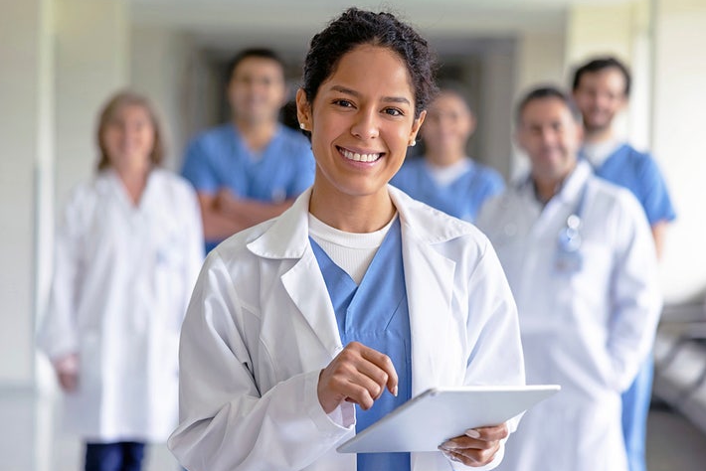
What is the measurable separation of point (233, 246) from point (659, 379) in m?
5.65

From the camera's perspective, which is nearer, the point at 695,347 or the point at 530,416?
the point at 530,416

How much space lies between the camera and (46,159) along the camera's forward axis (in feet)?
24.0

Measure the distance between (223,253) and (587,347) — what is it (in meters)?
1.60

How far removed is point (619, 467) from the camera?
298 cm

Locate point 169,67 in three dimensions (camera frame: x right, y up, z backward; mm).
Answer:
(-1614, 1482, -10109)

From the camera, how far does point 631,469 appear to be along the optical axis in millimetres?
3561

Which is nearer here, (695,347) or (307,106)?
(307,106)

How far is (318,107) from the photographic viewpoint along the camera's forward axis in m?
1.61

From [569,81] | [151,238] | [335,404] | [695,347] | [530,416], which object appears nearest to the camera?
[335,404]

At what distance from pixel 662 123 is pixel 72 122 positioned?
4.11 m

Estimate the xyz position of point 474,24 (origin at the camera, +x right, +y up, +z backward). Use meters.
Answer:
(1.02, 1.78, -9.66)

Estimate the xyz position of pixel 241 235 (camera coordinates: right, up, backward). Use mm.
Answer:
(-161, 1, -1656)

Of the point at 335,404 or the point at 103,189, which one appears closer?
the point at 335,404

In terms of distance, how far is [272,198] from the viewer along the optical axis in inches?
154

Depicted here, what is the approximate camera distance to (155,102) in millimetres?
9922

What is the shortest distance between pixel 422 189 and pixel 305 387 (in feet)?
10.5

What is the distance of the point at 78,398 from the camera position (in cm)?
377

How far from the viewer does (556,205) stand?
308 centimetres

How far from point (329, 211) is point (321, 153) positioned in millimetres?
112

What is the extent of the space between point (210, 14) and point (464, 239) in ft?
25.7

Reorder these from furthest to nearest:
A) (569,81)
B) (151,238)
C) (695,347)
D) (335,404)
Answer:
(569,81)
(695,347)
(151,238)
(335,404)

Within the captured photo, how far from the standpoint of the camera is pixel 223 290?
5.21 ft
